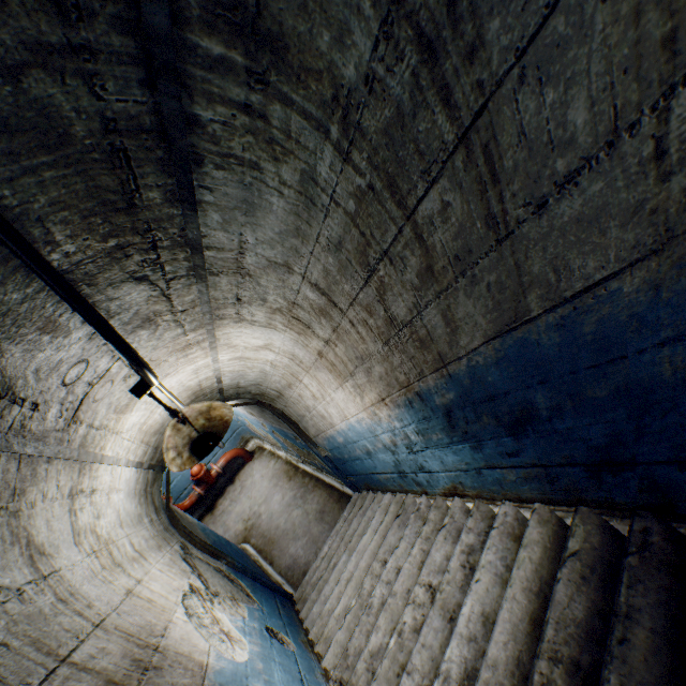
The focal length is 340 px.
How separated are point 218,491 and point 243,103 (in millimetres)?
7879

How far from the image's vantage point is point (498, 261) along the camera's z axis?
1097mm

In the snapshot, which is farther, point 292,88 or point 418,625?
point 418,625

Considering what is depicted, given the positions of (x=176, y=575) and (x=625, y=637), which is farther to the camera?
(x=176, y=575)

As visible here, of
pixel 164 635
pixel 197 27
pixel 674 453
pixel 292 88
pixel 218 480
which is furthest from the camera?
pixel 218 480

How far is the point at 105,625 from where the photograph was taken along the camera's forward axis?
1447mm

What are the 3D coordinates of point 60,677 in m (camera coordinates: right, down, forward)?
(-0.88, 1.04, 1.07)

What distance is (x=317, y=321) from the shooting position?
1.99m

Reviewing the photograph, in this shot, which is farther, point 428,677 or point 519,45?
point 428,677

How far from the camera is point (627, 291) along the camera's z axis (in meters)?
0.94

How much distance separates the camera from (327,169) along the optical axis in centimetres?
107

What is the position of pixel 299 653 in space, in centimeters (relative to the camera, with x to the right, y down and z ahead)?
(-37, 266, 294)

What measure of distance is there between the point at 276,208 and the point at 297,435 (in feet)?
14.1

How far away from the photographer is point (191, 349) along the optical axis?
80.9 inches

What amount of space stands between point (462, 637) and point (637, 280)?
221cm

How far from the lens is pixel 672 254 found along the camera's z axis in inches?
32.4

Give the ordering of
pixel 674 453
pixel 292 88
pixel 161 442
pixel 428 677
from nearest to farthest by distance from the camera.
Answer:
pixel 292 88 → pixel 674 453 → pixel 428 677 → pixel 161 442

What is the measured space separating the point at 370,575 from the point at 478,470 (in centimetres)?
190

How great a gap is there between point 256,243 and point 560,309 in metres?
1.12

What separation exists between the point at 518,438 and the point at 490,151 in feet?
4.74

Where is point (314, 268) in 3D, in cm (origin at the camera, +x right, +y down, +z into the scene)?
(-13, -34, 155)

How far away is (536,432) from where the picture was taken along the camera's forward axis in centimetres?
165

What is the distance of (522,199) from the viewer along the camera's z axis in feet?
3.03
